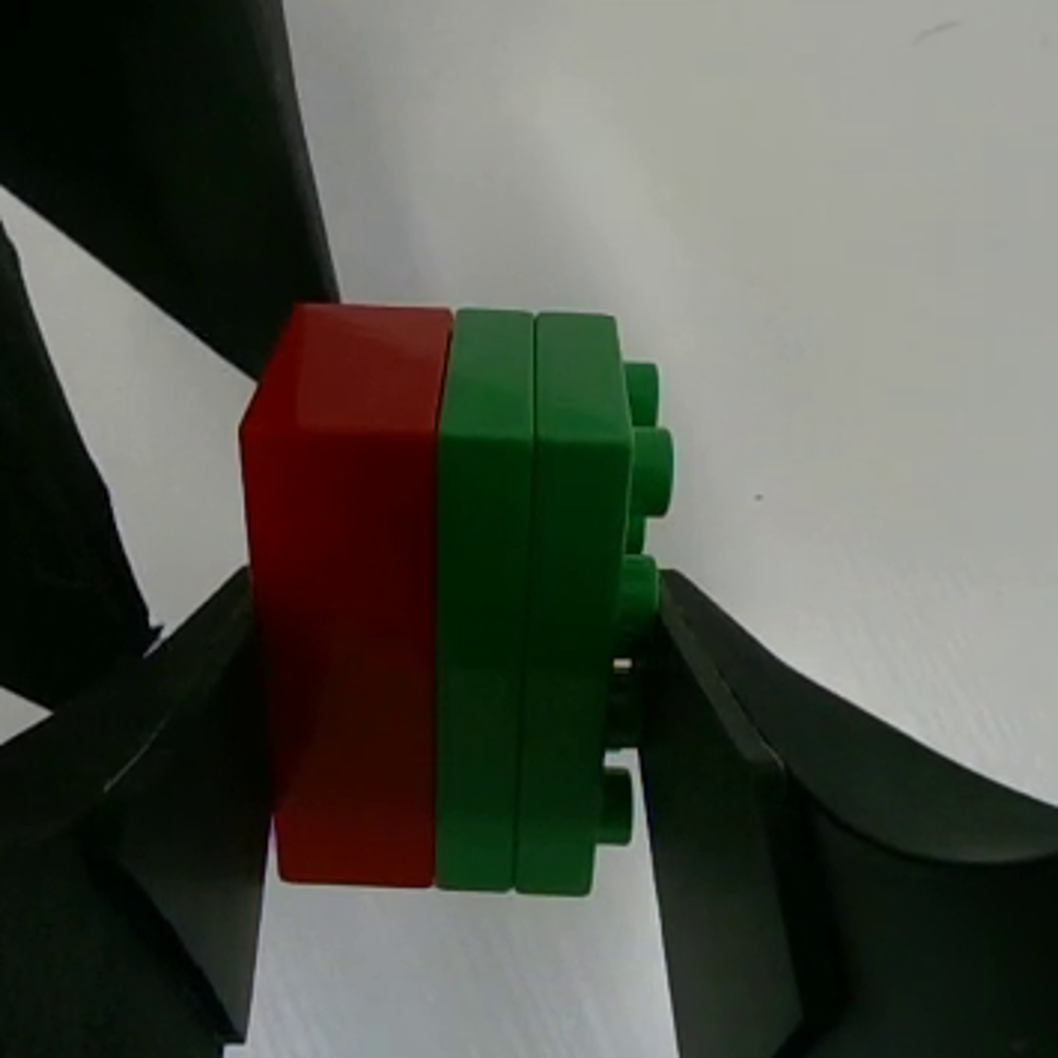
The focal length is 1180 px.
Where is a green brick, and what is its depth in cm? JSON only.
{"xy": [490, 368], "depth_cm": 12.5}
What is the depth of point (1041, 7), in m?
0.348
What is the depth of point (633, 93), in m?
0.361
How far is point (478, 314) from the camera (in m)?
0.137
